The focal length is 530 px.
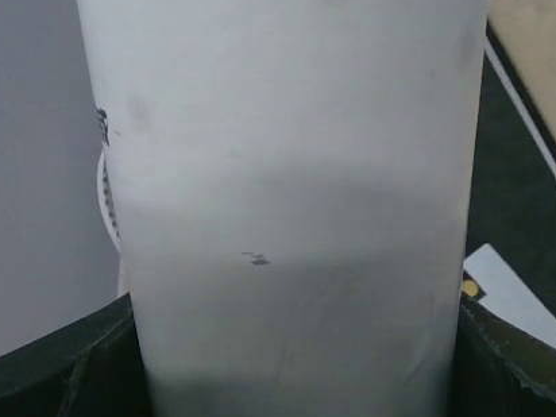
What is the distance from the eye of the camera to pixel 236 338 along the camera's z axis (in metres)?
0.079

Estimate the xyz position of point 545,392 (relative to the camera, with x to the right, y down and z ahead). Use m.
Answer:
(0.034, 0.024, 0.064)

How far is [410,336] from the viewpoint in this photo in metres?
0.082

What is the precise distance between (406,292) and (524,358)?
2.3cm

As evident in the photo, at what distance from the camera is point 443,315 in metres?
0.087

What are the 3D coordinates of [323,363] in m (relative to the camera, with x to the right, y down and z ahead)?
(0.007, 0.023, 0.078)

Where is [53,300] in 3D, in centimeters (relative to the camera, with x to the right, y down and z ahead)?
(-18.2, 7.5, 45.2)

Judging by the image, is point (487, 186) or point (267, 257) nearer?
point (267, 257)

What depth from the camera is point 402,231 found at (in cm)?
7.4

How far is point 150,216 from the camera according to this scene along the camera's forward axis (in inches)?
3.08

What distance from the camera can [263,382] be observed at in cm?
8.0

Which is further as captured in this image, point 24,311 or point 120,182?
point 24,311

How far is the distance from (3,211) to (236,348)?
389mm

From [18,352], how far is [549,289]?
1.099 ft

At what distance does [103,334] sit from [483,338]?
0.221 feet

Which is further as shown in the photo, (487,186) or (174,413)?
(487,186)

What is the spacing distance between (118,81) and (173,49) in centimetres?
1.1

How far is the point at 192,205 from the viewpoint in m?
0.073

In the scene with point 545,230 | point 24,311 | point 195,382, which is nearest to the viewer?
point 195,382

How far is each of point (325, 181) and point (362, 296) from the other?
1.8cm

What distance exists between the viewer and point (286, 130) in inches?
2.64

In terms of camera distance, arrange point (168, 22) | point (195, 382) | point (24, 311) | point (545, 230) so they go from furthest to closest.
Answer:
1. point (24, 311)
2. point (545, 230)
3. point (195, 382)
4. point (168, 22)

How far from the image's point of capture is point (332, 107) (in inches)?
2.59
